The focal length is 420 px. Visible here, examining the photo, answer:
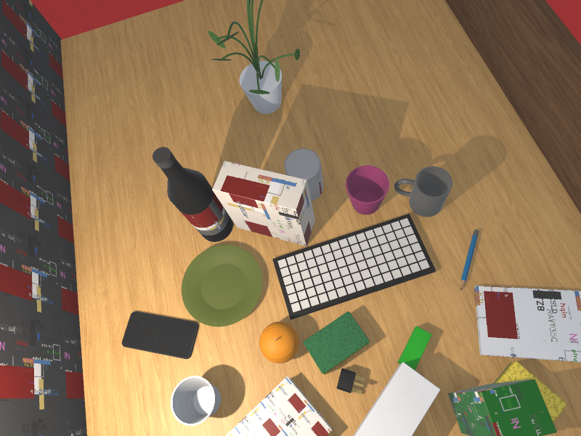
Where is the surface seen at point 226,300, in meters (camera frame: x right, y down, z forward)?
(-0.131, 0.169, 0.871)

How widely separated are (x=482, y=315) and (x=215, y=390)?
0.51m

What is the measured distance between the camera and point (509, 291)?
2.619 ft

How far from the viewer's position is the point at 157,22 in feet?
4.02

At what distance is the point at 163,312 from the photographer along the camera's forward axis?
2.895 feet

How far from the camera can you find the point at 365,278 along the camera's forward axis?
2.759ft

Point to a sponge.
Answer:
(336, 342)

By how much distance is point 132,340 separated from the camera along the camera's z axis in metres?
0.86

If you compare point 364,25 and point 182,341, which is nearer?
point 182,341

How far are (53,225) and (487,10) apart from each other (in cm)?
106.6

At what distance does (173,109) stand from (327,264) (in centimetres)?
57.8

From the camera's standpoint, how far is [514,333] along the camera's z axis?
0.77 metres

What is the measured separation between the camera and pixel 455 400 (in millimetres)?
712

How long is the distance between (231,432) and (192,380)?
0.11 m

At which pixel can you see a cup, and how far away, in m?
(194, 400), 0.802 m

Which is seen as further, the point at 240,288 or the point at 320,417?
the point at 240,288

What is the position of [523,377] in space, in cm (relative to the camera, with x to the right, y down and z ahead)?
(39.9, 27.3, 72.6)

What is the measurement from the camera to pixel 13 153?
0.85 m

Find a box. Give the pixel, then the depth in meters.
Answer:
(415, 347), 0.771 meters

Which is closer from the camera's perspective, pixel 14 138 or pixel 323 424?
pixel 323 424

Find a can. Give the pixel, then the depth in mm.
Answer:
(306, 169), 845 mm
